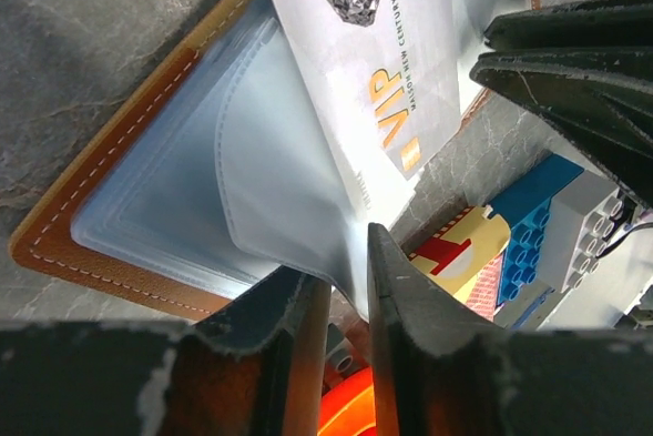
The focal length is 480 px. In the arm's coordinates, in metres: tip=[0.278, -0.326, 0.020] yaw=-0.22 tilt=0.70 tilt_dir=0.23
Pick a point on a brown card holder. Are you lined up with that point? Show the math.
Brown card holder: pixel (47, 252)
Going straight down, the gripper lands at: (344, 231)
Gap right in the image ≈ -0.073 m
Gap up in the image ≈ 0.026 m (as if seen from straight overhead; perspective puts the point's pixel below the landing spot)
Image right, in the arm's axes = (cos(yaw), sin(yaw)) = (cos(-0.22), sin(-0.22)) = (0.976, -0.218)
Image up, in the arm's axes = (-sin(yaw), cos(yaw)) = (0.218, 0.976)
Move = gap right × image right + gap up × image up = -0.073 × (0.976, -0.218) + 0.026 × (0.218, 0.976) = (-0.066, 0.041) m
Goal = tip + move = (0.278, -0.326) + (-0.066, 0.041) = (0.212, -0.285) m
Length of the move = √((-0.066)² + 0.041²) = 0.078 m
Lined up (within 0.02 m)? 0.078 ≥ 0.02, so no
